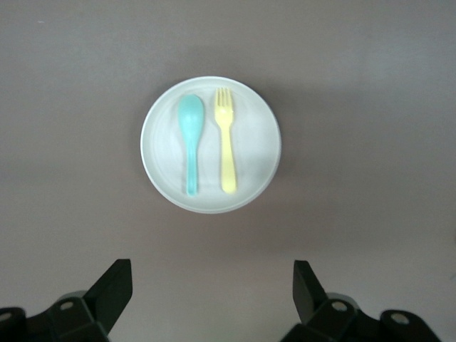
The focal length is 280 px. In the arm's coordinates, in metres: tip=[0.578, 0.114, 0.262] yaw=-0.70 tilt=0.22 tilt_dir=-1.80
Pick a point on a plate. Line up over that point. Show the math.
Plate: pixel (209, 144)
Spot straight below the gripper: (204, 167)
Error right in the image ≈ 0.008 m
Error up in the image ≈ 0.034 m
Image right, in the arm's axes = (cos(yaw), sin(yaw)) = (cos(-0.70), sin(-0.70)) = (0.765, -0.644)
Image up, in the arm's axes = (-sin(yaw), cos(yaw)) = (0.644, 0.765)
Move = error right × image right + error up × image up = 0.008 × (0.765, -0.644) + 0.034 × (0.644, 0.765) = (0.028, 0.021) m
Target = tip + move = (0.578, 0.114) + (0.028, 0.021) = (0.606, 0.135) m
Distance to move = √(0.028² + 0.021²) = 0.035 m
Lined up already (within 0.02 m)? 0.035 ≥ 0.02, so no
